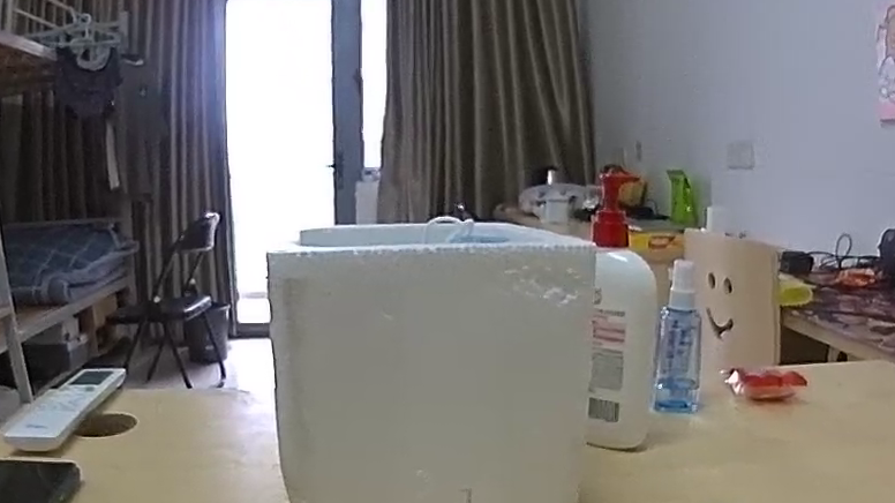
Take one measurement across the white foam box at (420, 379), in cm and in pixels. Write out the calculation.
Actual size ≈ 16.5 cm
Edges: (275, 387), (589, 371)
Size in pixels = √((589 - 275)² + (387 - 371)²) = 314 px
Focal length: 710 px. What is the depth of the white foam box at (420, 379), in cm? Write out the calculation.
Depth = focal length × actual size / size in pixels = 710 × 16.5 / 314 = 37.3 cm
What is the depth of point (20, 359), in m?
1.926
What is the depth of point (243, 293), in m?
3.986
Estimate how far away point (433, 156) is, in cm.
369.7
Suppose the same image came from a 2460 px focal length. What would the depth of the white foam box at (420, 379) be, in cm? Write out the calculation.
Depth = focal length × actual size / size in pixels = 2460 × 16.5 / 314 = 129.3 cm
